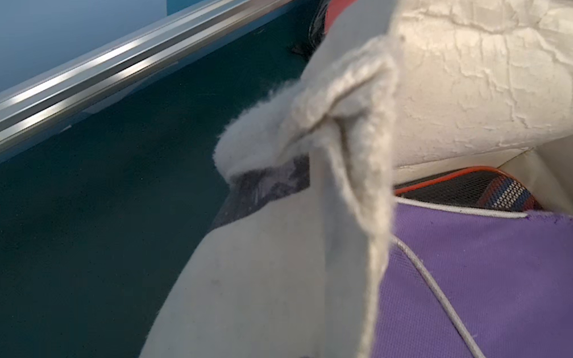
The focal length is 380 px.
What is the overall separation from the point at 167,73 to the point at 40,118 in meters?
0.13

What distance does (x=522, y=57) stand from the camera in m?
0.13

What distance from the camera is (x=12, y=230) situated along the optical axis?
13.93 inches

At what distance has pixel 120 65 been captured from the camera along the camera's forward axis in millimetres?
390

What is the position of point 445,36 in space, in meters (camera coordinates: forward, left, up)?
(0.128, -0.057, 0.048)

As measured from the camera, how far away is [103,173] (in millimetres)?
385

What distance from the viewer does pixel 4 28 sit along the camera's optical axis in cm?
33.6

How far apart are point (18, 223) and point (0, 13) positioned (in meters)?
0.17

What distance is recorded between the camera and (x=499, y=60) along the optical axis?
0.13m

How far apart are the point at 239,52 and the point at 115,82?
15.2cm

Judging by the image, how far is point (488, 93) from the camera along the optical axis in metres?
0.15

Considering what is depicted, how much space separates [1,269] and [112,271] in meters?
0.09

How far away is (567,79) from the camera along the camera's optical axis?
141 millimetres

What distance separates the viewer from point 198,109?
0.43m

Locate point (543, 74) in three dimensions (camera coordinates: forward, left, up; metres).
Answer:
(0.139, -0.101, 0.038)

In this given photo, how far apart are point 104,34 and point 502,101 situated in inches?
15.17

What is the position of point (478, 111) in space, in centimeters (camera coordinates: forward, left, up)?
(15.7, -8.4, 2.8)
